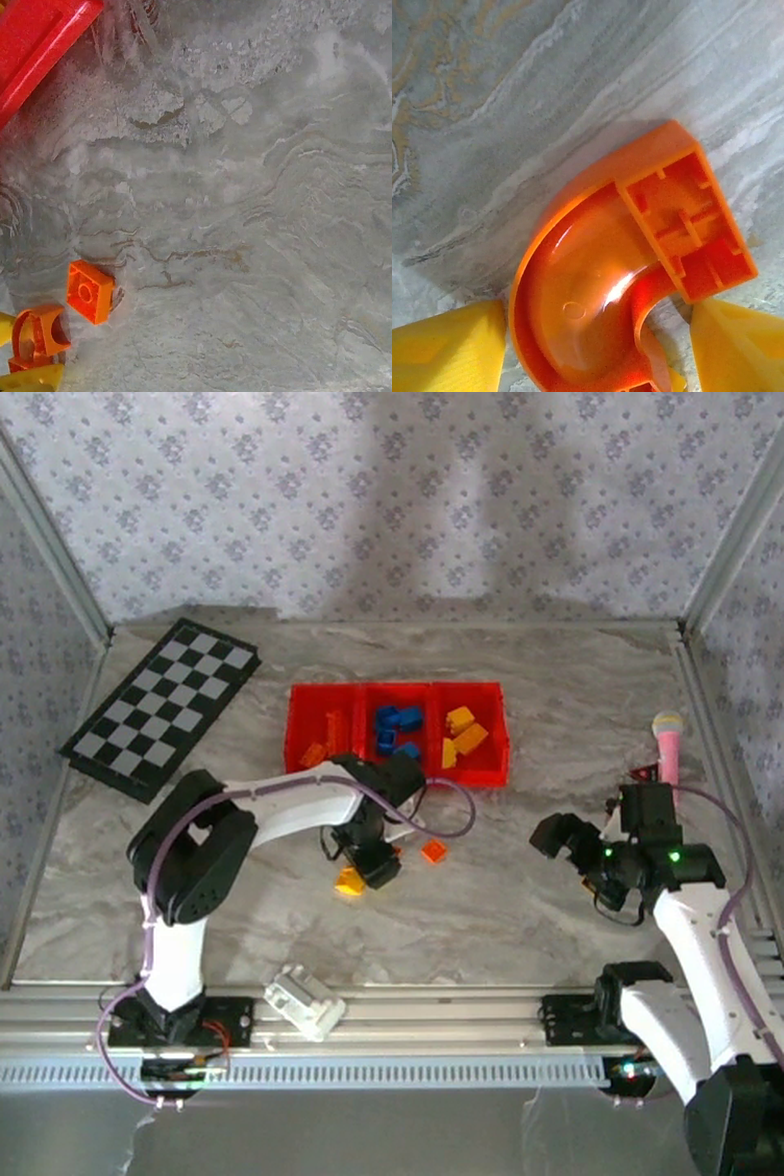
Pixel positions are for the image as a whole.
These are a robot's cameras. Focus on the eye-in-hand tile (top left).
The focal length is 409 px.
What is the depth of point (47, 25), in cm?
18.8
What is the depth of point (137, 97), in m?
0.216
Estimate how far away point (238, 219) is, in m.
0.199
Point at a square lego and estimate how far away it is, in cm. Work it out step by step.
Location: (89, 293)
Endpoints: (86, 319), (93, 265)
Apparent size = √((93 − 86)² + (319 − 265)²) = 54 px
Actual size ≈ 3.5 cm
Depth = focal length × actual size ÷ apparent size = 409 × 3.5 ÷ 54 = 26.5 cm
